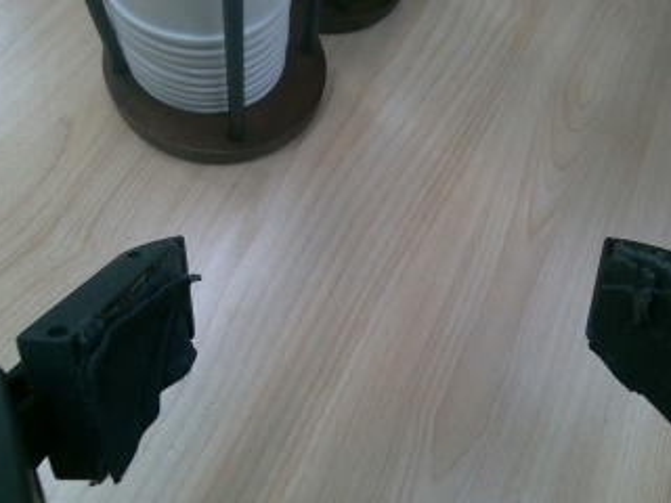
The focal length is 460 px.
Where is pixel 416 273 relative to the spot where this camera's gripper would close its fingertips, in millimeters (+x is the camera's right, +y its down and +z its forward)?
(27, 3, 102)

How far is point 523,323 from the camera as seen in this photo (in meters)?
0.215

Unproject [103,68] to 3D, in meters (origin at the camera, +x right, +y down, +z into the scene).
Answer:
(-0.109, -0.086, 0.214)

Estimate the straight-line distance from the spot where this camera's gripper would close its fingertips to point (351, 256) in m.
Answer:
0.100

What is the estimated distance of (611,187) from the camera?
251 millimetres

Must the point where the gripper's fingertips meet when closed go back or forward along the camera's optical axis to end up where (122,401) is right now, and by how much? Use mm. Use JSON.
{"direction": "back", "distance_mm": 38}

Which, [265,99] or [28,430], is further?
[265,99]

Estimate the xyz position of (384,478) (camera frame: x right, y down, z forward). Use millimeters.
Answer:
(20, 92, 182)

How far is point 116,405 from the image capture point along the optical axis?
74 mm

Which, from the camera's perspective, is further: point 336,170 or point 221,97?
point 336,170

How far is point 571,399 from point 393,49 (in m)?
0.207

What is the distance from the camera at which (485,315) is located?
8.40 inches

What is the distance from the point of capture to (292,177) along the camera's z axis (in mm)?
223

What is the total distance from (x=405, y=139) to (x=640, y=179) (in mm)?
140

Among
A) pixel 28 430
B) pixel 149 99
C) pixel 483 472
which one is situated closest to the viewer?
pixel 28 430

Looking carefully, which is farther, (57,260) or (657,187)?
(657,187)

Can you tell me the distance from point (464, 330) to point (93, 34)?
236 mm

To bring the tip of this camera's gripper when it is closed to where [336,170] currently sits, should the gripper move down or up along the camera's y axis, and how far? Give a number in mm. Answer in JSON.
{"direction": "up", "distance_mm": 48}

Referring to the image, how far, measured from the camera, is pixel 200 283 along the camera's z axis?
0.198 m

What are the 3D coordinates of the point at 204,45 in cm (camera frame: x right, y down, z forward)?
(-5.0, -7.9, 17.4)

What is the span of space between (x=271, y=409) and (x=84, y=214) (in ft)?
0.384

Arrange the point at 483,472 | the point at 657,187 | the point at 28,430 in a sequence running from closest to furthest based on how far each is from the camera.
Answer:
the point at 28,430 → the point at 483,472 → the point at 657,187

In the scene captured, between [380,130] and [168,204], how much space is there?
0.370ft

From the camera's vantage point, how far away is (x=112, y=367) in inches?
2.84

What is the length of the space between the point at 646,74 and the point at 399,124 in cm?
17.9

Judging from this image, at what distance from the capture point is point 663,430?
20.7 centimetres

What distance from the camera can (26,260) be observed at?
190 mm
